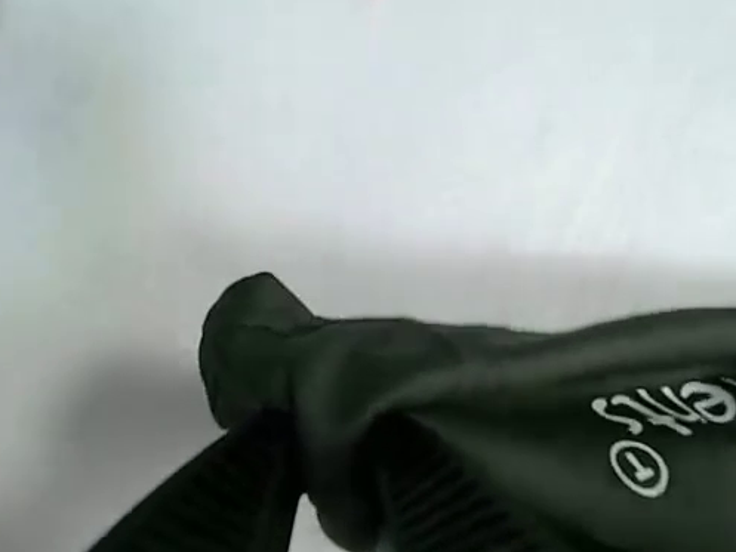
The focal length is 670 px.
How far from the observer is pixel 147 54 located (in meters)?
0.221

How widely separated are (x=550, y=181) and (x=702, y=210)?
0.046m

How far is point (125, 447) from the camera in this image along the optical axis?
17.6 centimetres

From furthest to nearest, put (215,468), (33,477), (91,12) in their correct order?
(91,12)
(33,477)
(215,468)

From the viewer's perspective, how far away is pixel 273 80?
21.7cm

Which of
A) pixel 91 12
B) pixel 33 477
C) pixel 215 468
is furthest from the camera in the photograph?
pixel 91 12

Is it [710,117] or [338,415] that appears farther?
[710,117]

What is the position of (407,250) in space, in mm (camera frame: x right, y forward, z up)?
(12, 196, 7)

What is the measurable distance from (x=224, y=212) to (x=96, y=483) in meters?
0.083

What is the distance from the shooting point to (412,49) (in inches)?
8.73

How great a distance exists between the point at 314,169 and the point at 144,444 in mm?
93

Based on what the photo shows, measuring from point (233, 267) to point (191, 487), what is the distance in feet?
0.336

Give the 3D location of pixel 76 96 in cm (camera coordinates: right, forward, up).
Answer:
(-9.2, 21.5, 5.7)

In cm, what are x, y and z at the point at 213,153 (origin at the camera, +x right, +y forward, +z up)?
(-4.7, 20.7, 3.8)

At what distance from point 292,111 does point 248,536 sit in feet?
0.494

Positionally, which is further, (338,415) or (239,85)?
(239,85)

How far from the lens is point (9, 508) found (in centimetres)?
17.1

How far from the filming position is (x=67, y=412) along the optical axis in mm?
179

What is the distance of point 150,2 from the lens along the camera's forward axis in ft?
0.748

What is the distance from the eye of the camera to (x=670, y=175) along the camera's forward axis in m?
0.205

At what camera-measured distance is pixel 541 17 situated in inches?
8.93
